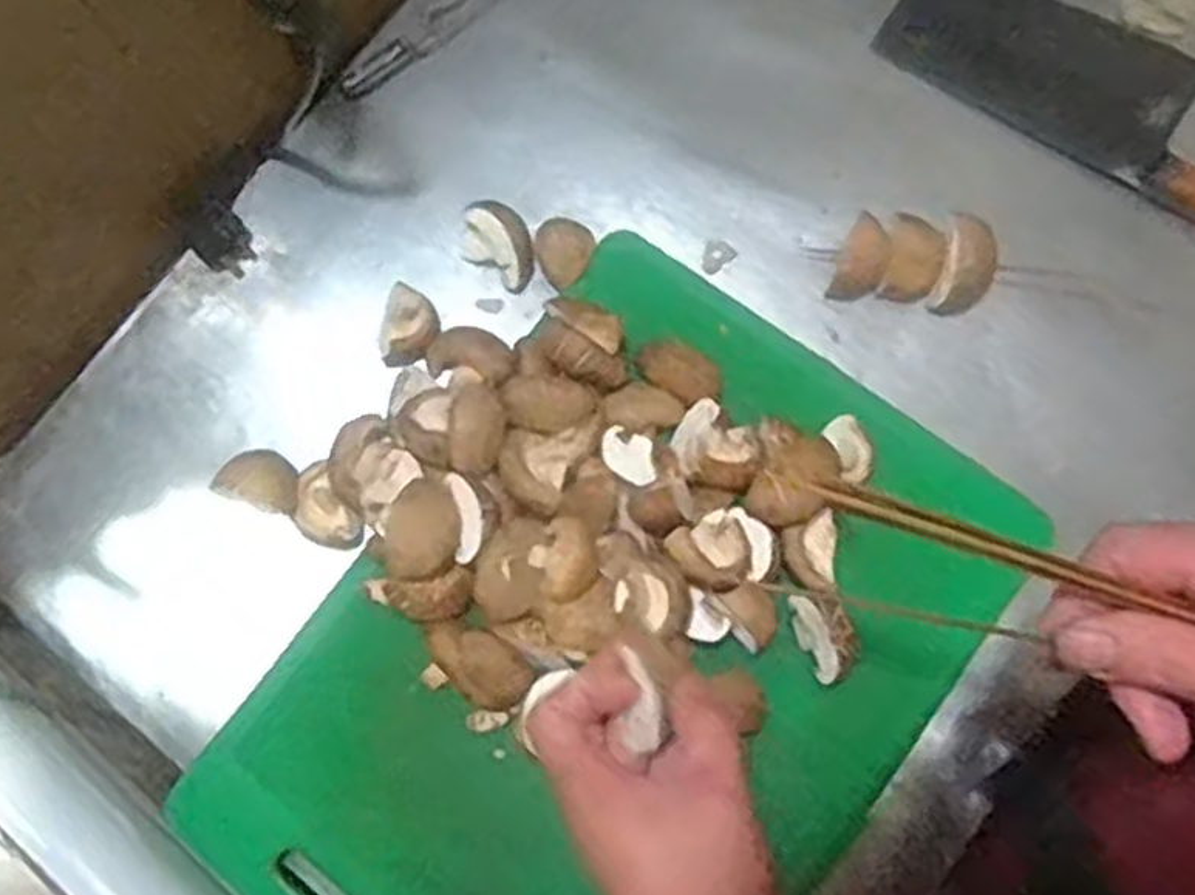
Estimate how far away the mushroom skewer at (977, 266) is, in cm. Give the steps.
Opposite edges: (822, 292), (1154, 304)
Actual size ≈ 21.4 cm
Size in pixels = √((1154 − 822)² + (304 − 292)²) = 332 px
Focal length ≈ 1090 px
Distance from the camera = focal length × actual size ÷ size in pixels = 1090 × 21.4 ÷ 332 = 70.3 cm
